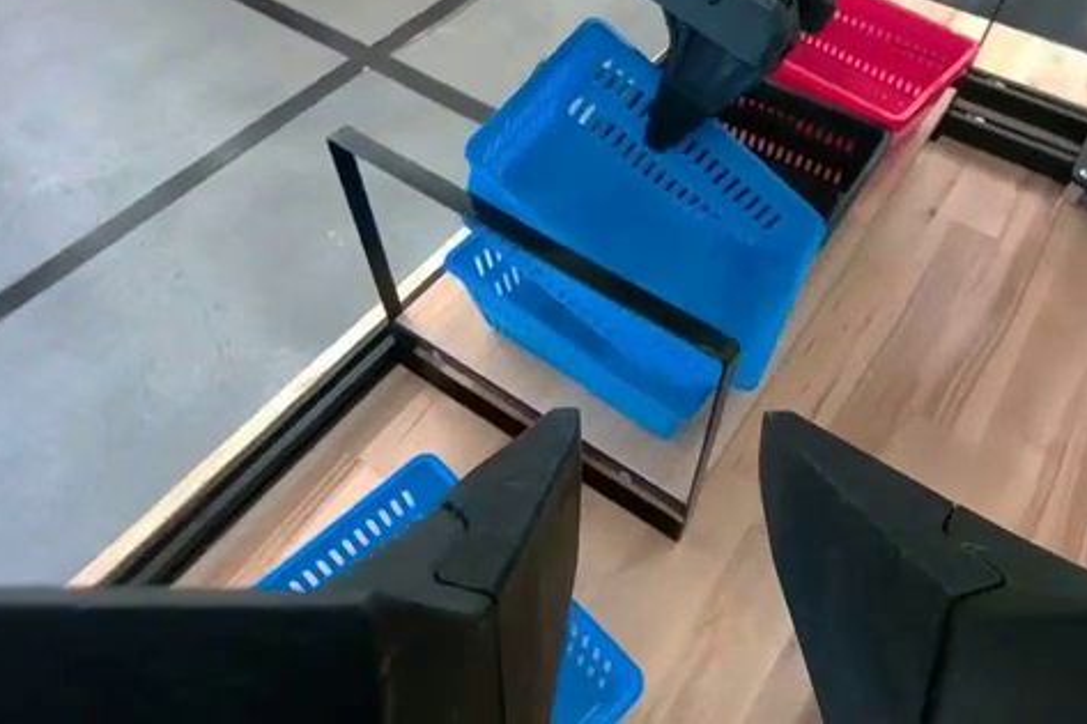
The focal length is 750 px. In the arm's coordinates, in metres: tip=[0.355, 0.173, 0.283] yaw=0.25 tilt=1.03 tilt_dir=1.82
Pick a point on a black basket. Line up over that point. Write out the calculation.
Black basket: at (819, 145)
Going straight down, the gripper lands: below the image
Offset right in the image ≈ 0.121 m
Offset up in the image ≈ 0.335 m
Image right, in the arm's axes = (cos(yaw), sin(yaw)) = (cos(0.25), sin(0.25)) = (0.969, 0.247)
Image up, in the arm's axes = (-sin(yaw), cos(yaw)) = (-0.247, 0.969)
Move = offset right × image right + offset up × image up = 0.121 × (0.969, 0.247) + 0.335 × (-0.247, 0.969) = (0.035, 0.355) m
Target = tip + move = (0.355, 0.173) + (0.035, 0.355) = (0.390, 0.528) m
Distance to move = √(0.035² + 0.355²) = 0.357 m
Lined up before the move (within 0.02 m)? 0.357 ≥ 0.02, so no
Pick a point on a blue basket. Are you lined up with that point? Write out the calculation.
Blue basket: at (398, 497)
Going straight down, the gripper lands: below the image
Offset right in the image ≈ -0.120 m
Offset up in the image ≈ 0.111 m
Image right, in the arm's axes = (cos(yaw), sin(yaw)) = (cos(0.25), sin(0.25)) = (0.969, 0.247)
Image up, in the arm's axes = (-sin(yaw), cos(yaw)) = (-0.247, 0.969)
Move = offset right × image right + offset up × image up = -0.120 × (0.969, 0.247) + 0.111 × (-0.247, 0.969) = (-0.144, 0.078) m
Target = tip + move = (0.355, 0.173) + (-0.144, 0.078) = (0.211, 0.251) m
Distance to move = √((-0.144)² + 0.078²) = 0.164 m
Lined up (within 0.02 m)? 0.164 ≥ 0.02, so no
